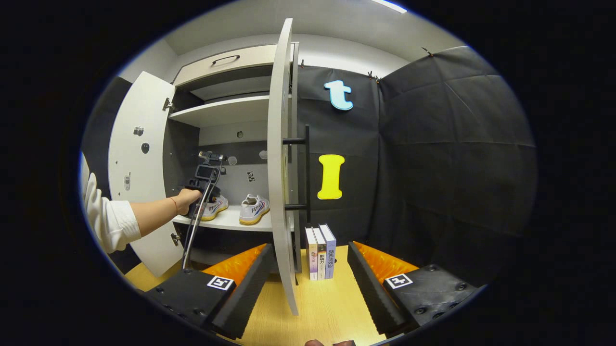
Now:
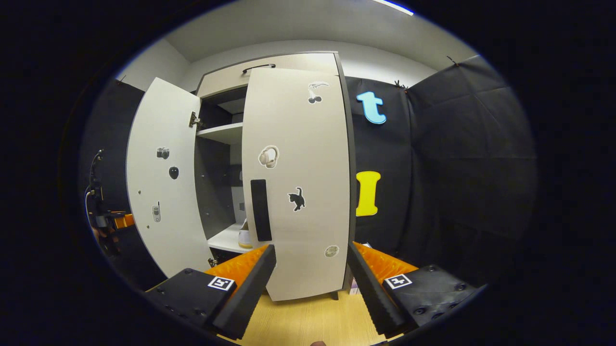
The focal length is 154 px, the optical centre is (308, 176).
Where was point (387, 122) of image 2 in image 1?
[354, 109]
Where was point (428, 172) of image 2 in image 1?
[395, 157]
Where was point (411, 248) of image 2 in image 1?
[380, 235]
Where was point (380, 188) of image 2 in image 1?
[345, 171]
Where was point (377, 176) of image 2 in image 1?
[341, 159]
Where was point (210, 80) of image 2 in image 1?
[186, 70]
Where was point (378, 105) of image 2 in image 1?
[346, 93]
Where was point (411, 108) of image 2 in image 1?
[381, 97]
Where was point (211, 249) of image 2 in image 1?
[174, 223]
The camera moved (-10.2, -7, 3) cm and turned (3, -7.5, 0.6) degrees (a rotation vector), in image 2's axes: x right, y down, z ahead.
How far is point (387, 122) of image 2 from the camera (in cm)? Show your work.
Match in image 1: (354, 109)
Lens distortion: too large to triangulate
Depth by eye ≈ 90.6 cm
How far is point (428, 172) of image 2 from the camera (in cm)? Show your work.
Match in image 1: (395, 157)
Lens distortion: too large to triangulate
Depth by eye ≈ 77.1 cm
